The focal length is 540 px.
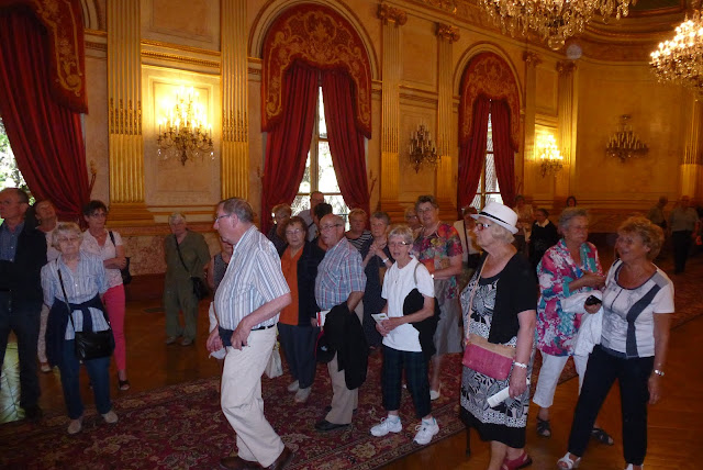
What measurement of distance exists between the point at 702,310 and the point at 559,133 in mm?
8317

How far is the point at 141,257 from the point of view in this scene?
7875mm

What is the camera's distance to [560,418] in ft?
13.6

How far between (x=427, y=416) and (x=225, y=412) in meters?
1.38

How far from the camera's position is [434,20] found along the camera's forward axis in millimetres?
11508

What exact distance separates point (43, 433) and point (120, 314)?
1100 millimetres

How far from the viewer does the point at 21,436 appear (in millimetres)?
3760

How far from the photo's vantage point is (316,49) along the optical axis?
9406 millimetres

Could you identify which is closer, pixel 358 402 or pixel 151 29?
pixel 358 402

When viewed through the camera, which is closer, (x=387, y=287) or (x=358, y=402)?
(x=387, y=287)

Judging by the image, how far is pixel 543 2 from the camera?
7.00m

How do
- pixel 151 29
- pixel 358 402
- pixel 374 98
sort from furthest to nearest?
pixel 374 98 > pixel 151 29 > pixel 358 402

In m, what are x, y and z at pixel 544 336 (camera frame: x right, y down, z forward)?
(1.27, 0.67, 3.58)

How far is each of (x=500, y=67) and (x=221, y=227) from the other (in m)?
11.6

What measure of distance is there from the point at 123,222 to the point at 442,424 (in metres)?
5.51

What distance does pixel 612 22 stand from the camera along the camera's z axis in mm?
16062

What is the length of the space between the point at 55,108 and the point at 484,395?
21.8 feet

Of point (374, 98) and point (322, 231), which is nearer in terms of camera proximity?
point (322, 231)

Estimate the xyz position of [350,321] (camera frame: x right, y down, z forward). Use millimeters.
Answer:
(-4, 589, 3717)

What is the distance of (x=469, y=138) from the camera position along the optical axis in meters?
12.4

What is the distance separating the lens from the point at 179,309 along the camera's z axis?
6.07 meters

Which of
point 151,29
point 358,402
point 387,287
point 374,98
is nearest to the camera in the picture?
point 387,287

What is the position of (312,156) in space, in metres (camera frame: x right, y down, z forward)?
(-0.71, -1.44, 9.98)
